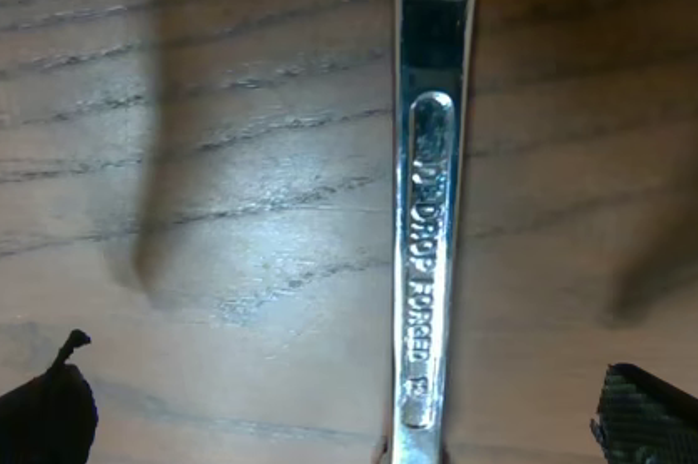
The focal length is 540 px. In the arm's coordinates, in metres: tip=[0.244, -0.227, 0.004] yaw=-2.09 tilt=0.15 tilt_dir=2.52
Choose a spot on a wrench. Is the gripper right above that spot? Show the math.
Wrench: pixel (421, 207)
Where the gripper would land: (341, 332)
Offset right in the image ~ 0.013 m
Offset up in the image ~ 0.034 m
Image right, in the arm's axes = (cos(yaw), sin(yaw)) = (cos(-2.09), sin(-2.09)) = (-0.496, -0.868)
Image up, in the arm's axes = (-sin(yaw), cos(yaw)) = (0.868, -0.496)
Move = offset right * image right + offset up * image up = 0.013 * (-0.496, -0.868) + 0.034 * (0.868, -0.496) = (0.023, -0.028) m
Goal = tip + move = (0.244, -0.227) + (0.023, -0.028) = (0.267, -0.255) m
Length of the move = sqrt(0.023**2 + (-0.028)**2) = 0.036 m
Lined up (within 0.02 m)? 0.036 >= 0.02, so no
